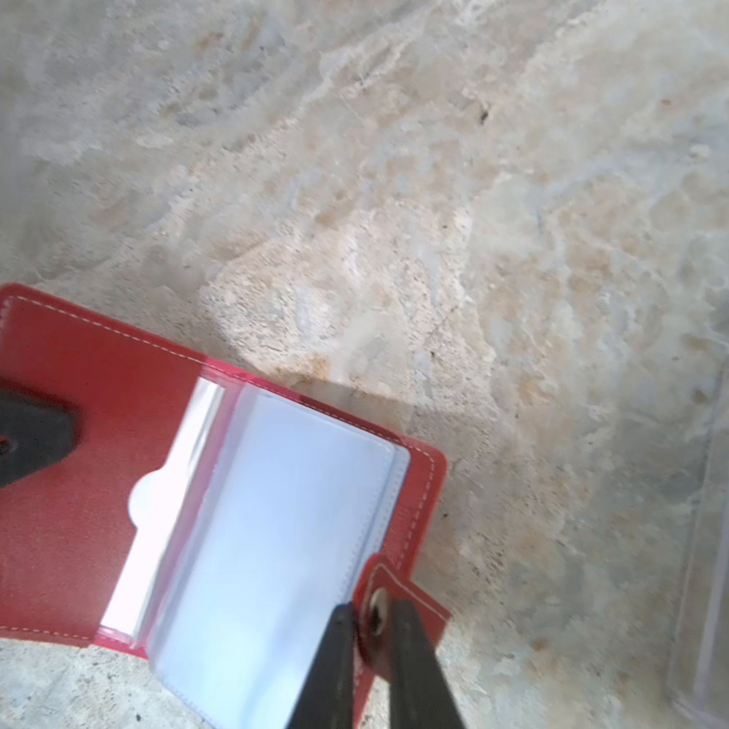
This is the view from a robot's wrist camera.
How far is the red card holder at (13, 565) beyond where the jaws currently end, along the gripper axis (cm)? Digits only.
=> 2.5
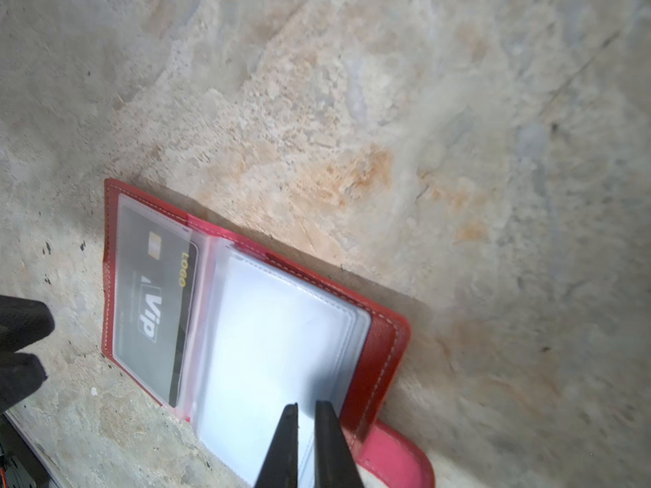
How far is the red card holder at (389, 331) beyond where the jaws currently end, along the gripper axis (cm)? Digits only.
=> 1.2
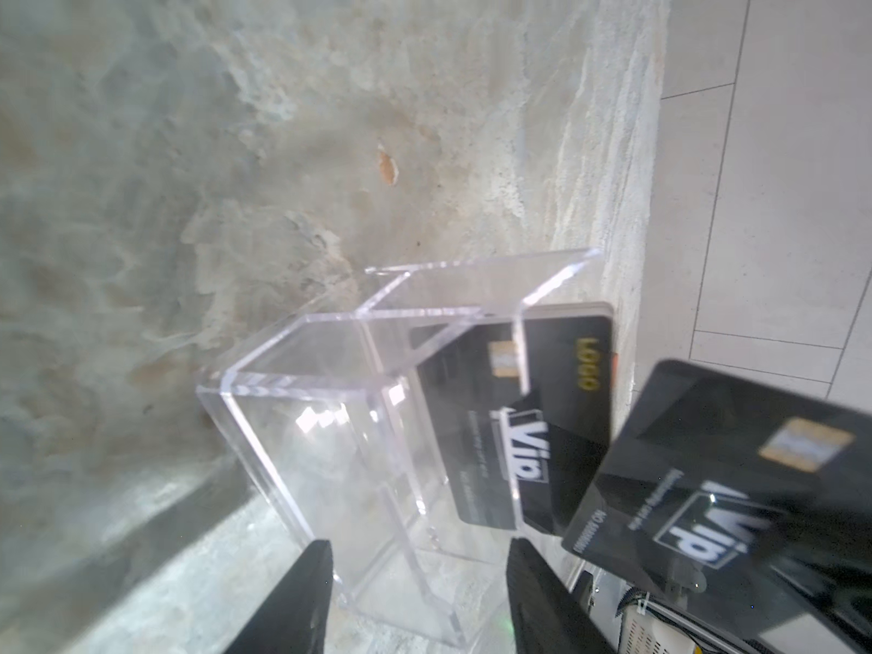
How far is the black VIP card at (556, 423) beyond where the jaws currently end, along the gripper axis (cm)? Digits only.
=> 2.3
